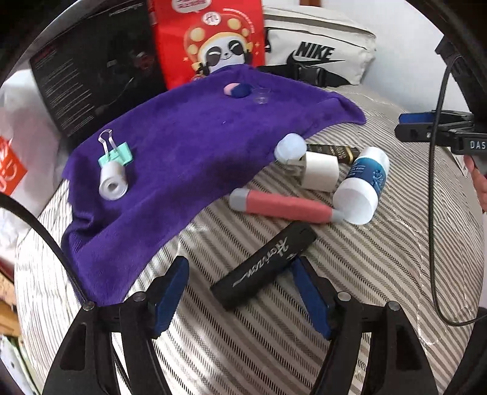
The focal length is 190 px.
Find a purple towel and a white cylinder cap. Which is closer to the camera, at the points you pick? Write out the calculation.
Purple towel: at (198, 143), depth ≈ 19.6 cm
White cylinder cap: at (291, 148), depth ≈ 14.5 cm
Depths: 14.5 < 19.6
Closer: white cylinder cap
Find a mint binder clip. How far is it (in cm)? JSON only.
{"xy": [120, 154], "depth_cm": 18.4}
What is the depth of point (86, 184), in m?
0.162
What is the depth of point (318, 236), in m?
0.132
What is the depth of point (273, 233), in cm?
13.7
